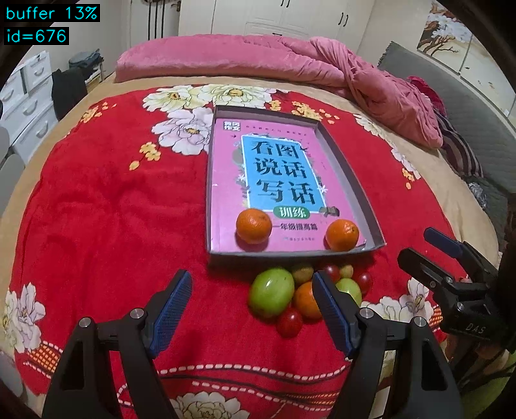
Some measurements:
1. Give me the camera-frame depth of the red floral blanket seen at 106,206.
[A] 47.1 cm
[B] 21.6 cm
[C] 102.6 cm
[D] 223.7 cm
B
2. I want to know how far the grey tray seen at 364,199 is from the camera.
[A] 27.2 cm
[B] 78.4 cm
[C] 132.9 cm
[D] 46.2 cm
A
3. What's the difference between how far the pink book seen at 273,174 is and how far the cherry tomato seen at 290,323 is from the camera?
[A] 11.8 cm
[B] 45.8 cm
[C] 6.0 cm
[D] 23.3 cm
A
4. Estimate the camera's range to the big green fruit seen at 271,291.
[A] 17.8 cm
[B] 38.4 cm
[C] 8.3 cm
A
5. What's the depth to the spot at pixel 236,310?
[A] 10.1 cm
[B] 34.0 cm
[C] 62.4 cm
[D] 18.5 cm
D
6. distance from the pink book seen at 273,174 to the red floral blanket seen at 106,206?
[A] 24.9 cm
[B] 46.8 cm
A
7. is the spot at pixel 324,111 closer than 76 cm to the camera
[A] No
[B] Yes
B
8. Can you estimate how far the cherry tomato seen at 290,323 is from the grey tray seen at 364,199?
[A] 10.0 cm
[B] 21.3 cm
B
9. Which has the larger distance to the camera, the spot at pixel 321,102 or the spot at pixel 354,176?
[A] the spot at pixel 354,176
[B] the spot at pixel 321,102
B
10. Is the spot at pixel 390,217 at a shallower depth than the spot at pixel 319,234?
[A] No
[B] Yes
A
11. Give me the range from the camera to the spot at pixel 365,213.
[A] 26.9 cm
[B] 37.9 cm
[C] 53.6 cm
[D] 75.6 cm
A
